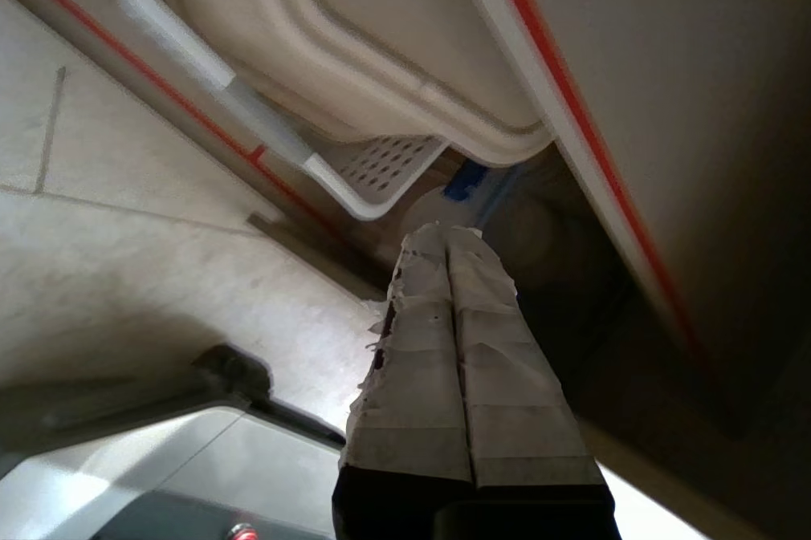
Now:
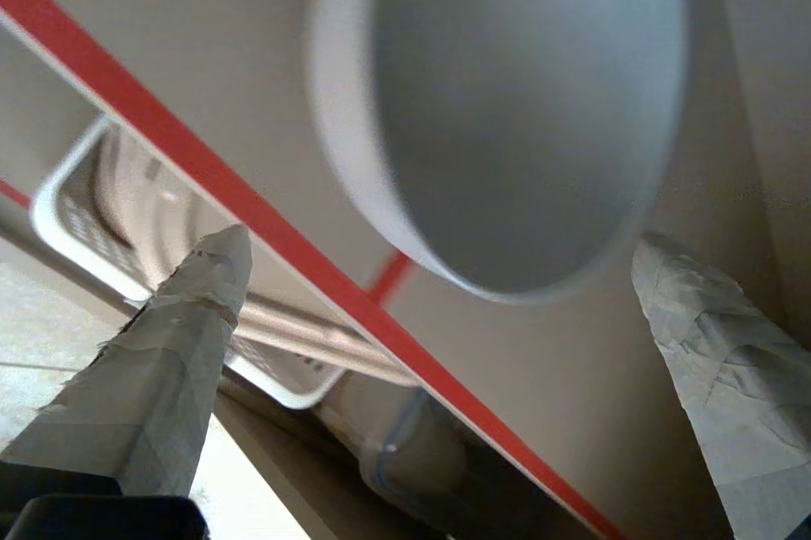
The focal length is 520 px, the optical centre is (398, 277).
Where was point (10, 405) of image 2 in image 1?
[82, 241]
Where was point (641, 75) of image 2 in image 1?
out of view
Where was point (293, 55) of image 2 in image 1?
out of view
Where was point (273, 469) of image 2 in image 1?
[345, 277]
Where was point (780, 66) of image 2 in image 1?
out of view
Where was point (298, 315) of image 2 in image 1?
[397, 60]
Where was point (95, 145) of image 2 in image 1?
out of view
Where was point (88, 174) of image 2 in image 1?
out of view
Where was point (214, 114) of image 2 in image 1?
out of view
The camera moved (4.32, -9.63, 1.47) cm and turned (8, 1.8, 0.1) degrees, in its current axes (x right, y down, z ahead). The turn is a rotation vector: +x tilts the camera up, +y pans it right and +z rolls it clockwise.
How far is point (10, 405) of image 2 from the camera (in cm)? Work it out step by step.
Same point in image 1: (82, 241)
Lens distortion: small
With the camera's turn undone = (82, 241) rotated by (-8, -1.8, -0.1) degrees = (59, 314)
Disparity in y = 314 - 405 = -91 px
Pixels from centre = 314 - 277 = 37 px
Depth = (focal length * move down - pixels from centre * move ahead) / disparity = (520 * (-9.63) - 37 * 1.47) / (-91) = (-5007.6 - 54.39) / (-91) = -5061.99 / (-91) = 55.6 cm
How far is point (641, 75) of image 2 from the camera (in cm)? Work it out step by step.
Same point in image 1: out of view, so can't triangulate
Depth ≈ 15.3 cm
